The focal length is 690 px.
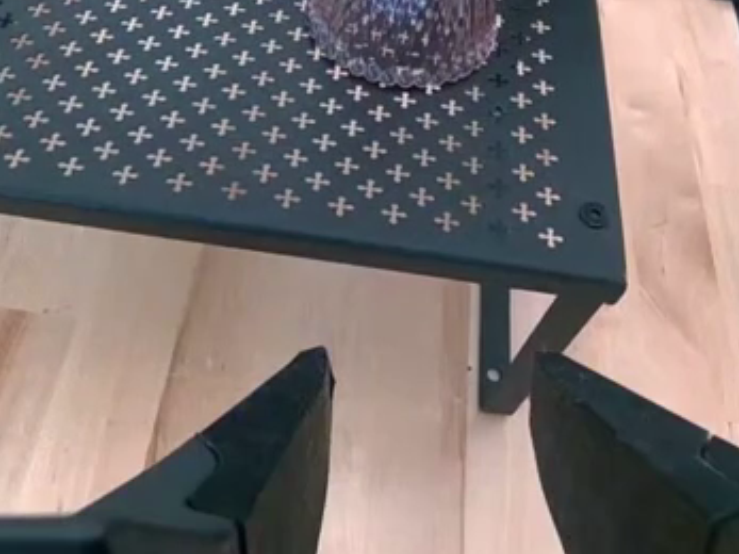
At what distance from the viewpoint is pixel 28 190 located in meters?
0.20

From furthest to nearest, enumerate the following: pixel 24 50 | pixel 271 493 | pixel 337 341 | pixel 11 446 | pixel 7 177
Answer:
pixel 337 341, pixel 11 446, pixel 24 50, pixel 7 177, pixel 271 493

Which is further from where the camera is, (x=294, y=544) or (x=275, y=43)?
(x=275, y=43)

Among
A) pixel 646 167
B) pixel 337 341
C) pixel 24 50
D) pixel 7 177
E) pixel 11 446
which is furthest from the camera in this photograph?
pixel 646 167

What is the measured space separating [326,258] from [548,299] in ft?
0.61

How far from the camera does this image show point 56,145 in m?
0.20

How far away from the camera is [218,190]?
0.20m

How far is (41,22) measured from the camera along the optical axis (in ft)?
0.75

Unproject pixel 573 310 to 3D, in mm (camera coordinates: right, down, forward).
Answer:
(66, 11, 223)

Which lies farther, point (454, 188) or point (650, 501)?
point (454, 188)

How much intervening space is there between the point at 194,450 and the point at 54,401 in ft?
0.86

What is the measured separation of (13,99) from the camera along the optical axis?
21.1 cm

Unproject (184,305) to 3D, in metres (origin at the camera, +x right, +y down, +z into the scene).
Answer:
(-0.089, 0.014, 0.332)

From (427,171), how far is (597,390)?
137 millimetres

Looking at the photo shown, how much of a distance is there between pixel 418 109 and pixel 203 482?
18.3cm

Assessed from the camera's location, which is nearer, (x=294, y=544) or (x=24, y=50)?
(x=294, y=544)

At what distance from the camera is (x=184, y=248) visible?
34.7 centimetres

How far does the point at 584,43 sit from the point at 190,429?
0.23 metres

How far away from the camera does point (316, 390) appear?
0.09m

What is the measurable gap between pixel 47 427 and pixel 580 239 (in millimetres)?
232

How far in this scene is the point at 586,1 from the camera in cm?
26.8

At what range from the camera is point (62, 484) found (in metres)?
0.28

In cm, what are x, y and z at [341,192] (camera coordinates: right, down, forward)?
(-0.8, -2.5, 20.8)
